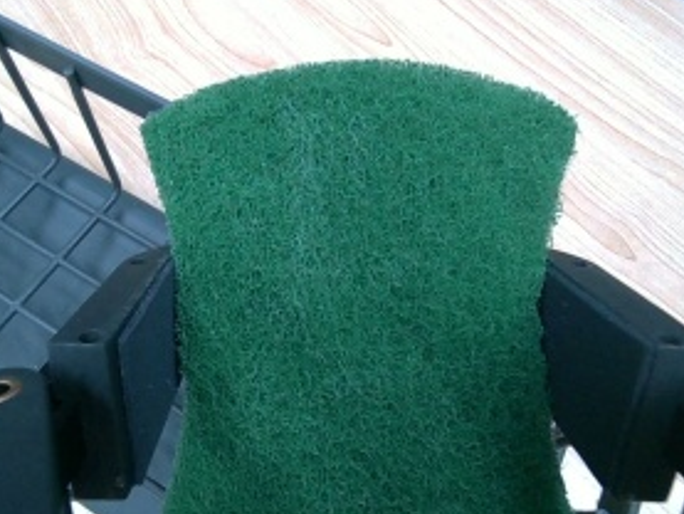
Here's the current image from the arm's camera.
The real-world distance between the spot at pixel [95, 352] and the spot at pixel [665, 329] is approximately 0.072 m.
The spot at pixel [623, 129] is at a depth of 0.283 m.
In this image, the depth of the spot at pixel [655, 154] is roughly 0.277 m.
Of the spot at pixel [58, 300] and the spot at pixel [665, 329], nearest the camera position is the spot at pixel [665, 329].
